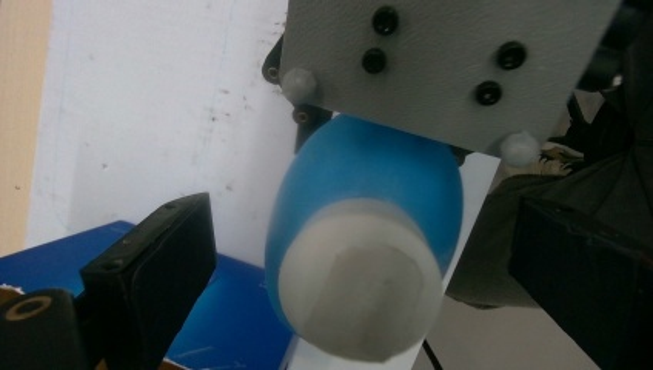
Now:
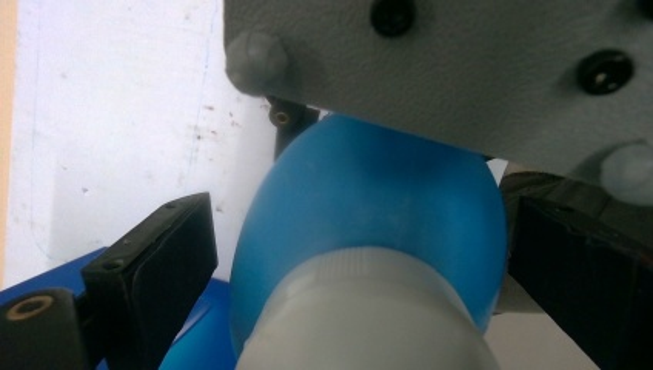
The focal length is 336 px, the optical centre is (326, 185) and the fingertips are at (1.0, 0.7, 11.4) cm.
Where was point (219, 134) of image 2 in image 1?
[233, 117]
